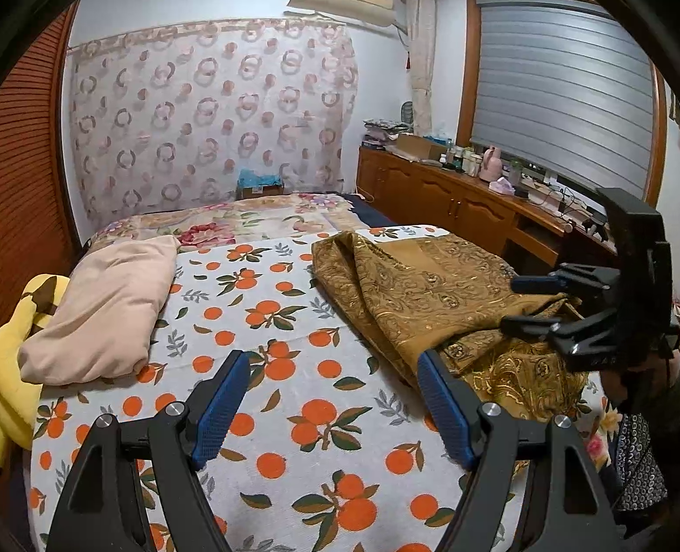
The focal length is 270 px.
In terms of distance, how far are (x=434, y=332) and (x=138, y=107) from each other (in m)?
2.135

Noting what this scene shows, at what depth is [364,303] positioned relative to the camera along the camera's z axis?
0.901 feet

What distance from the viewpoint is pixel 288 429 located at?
0.176m

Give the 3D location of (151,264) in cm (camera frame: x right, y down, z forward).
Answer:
(-22.6, -1.6, 26.8)

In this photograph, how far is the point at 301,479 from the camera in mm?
144

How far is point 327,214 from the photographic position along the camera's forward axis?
1.265m

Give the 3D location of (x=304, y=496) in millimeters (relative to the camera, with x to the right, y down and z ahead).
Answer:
(-22, 145, 133)

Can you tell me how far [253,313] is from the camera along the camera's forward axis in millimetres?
276

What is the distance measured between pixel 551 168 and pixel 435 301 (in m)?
1.674

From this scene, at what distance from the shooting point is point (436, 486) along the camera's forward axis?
5.64 inches

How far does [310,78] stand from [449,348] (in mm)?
2144

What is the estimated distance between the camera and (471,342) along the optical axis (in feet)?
0.705

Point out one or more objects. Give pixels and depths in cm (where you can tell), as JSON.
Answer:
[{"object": "yellow cloth", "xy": [11, 365]}, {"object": "gold-brown patterned cloth", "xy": [432, 299], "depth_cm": 29.3}, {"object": "folded pink garment", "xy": [103, 308], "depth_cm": 19.4}, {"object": "wooden sideboard", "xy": [471, 207], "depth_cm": 134.6}, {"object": "orange-print sheet", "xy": [270, 387], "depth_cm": 20.5}]

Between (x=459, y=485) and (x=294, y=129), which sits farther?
(x=294, y=129)

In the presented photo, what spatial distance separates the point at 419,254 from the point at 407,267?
0.160 ft

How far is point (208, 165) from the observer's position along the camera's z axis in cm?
170.1

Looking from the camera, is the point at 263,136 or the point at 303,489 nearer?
the point at 303,489

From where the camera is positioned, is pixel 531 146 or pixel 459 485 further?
pixel 531 146
